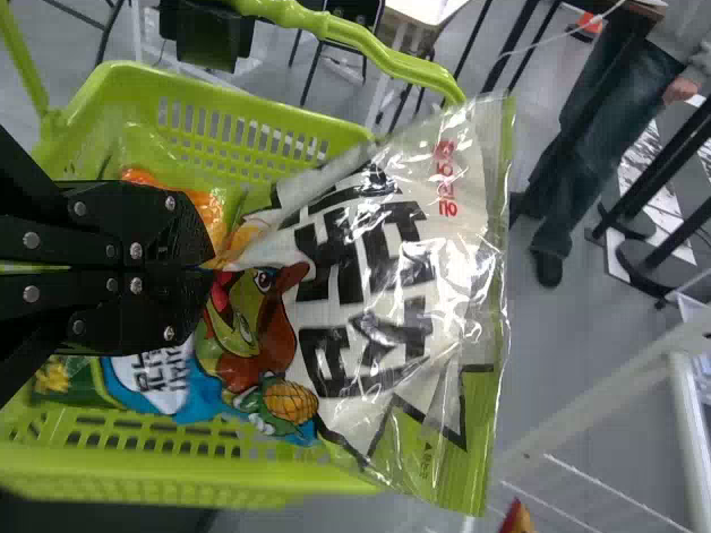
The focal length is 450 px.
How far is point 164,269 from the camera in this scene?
142 mm

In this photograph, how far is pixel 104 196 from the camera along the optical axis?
0.120 meters

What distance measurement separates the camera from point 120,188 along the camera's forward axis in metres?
0.125

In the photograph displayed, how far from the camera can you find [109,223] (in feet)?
0.399

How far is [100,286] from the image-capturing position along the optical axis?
11.7 centimetres
